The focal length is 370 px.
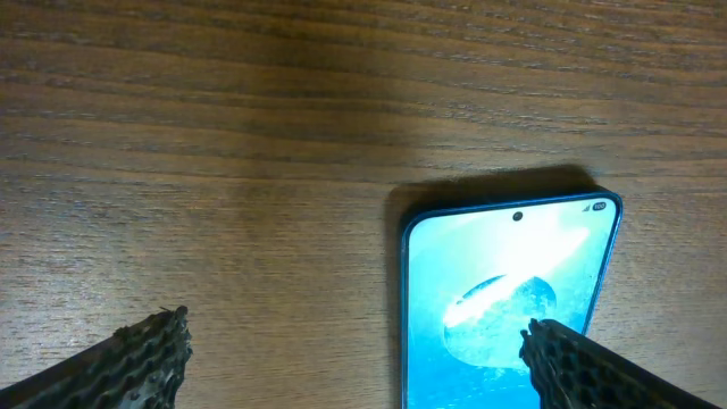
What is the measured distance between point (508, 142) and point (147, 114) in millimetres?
105

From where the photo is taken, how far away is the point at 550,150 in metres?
0.120

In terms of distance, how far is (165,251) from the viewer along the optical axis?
113 millimetres

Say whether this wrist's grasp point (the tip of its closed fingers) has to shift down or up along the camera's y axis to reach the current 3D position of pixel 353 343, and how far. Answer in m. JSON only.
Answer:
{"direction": "down", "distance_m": 0.020}

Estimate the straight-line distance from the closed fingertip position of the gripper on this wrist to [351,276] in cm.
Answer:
3.4

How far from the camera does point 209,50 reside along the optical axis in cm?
9.2

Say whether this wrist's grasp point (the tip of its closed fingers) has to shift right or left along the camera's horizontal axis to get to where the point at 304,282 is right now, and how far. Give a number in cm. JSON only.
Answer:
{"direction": "left", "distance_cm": 1.9}

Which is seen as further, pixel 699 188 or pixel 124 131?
pixel 699 188

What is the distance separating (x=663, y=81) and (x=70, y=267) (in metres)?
0.193

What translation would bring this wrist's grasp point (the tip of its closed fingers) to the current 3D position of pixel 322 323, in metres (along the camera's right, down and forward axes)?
(-0.014, 0.009, 0.040)

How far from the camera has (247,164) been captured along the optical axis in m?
0.106

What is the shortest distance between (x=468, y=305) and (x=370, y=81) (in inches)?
3.28

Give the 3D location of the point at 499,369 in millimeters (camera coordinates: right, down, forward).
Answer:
(55, 67, 149)

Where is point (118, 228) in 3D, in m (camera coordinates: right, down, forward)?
(-0.072, 0.007, 0.107)

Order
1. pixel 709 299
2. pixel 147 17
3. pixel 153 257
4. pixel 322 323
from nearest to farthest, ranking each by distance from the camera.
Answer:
pixel 147 17, pixel 153 257, pixel 322 323, pixel 709 299

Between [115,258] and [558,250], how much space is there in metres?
0.143

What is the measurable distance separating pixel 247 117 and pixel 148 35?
0.029 m

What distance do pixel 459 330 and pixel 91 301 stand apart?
12.4 cm

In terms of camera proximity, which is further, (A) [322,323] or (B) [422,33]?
(A) [322,323]

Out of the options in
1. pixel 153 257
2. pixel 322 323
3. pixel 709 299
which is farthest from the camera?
pixel 709 299

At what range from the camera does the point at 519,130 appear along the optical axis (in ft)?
0.378

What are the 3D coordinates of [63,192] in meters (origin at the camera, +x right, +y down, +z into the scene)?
(-0.083, -0.004, 0.101)

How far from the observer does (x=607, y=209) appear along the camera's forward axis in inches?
4.78

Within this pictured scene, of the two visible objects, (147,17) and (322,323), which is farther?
(322,323)

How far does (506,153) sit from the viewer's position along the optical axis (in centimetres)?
11.8

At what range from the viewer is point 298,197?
112 millimetres

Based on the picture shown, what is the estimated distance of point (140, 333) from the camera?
0.078 m
